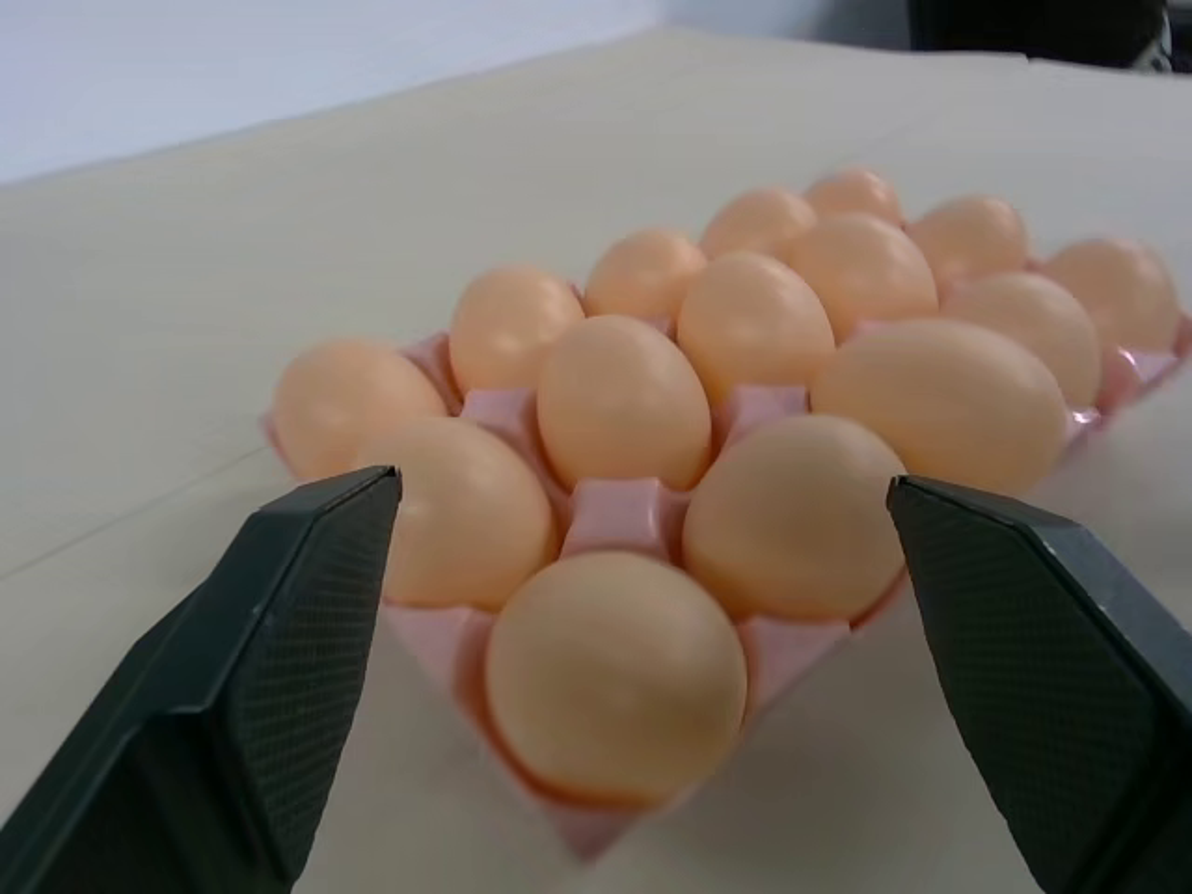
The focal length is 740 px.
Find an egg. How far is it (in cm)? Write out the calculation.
Position in the image: (615, 662)
Edges: (487, 664), (746, 693)
Size in pixels = √((746 - 487)² + (693 - 664)²) = 261 px
Physical size ≈ 4.0 cm
Depth = focal length × physical size / size in pixels = 740 × 4.0 / 261 = 11.3 cm
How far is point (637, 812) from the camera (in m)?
0.10
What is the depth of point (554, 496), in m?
0.16
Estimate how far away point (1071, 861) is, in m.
0.07
